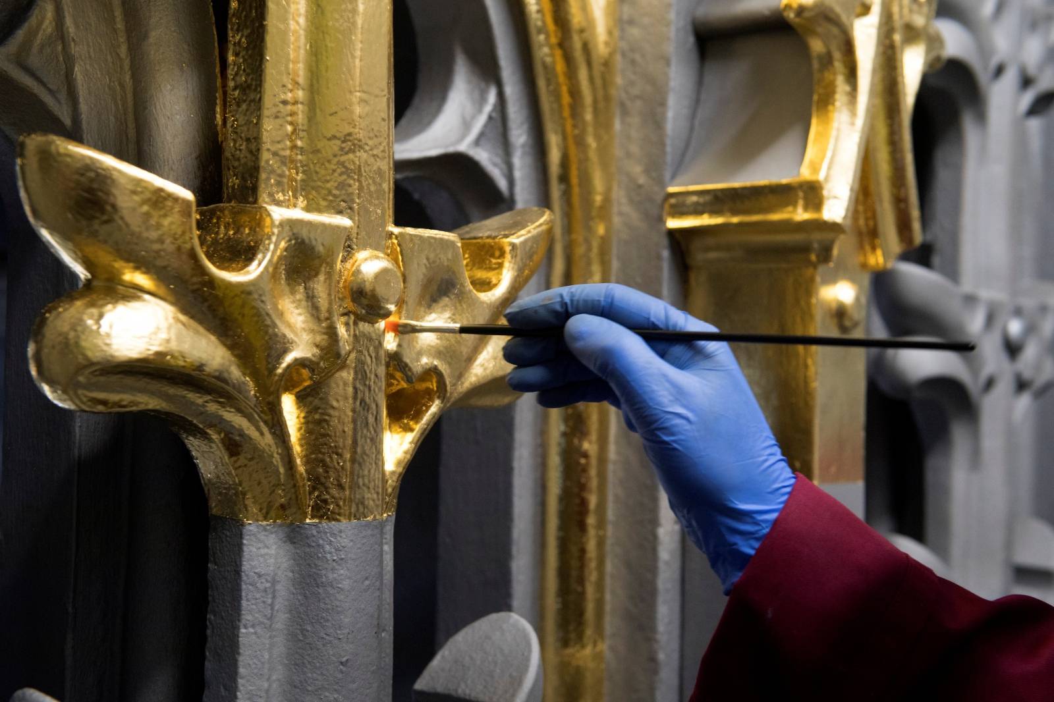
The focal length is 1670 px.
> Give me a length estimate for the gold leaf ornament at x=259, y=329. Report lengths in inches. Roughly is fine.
Maybe 6 in.
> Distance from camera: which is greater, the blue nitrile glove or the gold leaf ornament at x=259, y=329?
The blue nitrile glove, by depth.
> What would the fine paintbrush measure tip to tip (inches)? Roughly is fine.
I make the fine paintbrush about 8 in.
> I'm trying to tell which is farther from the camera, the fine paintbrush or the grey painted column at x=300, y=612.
The fine paintbrush, by depth.
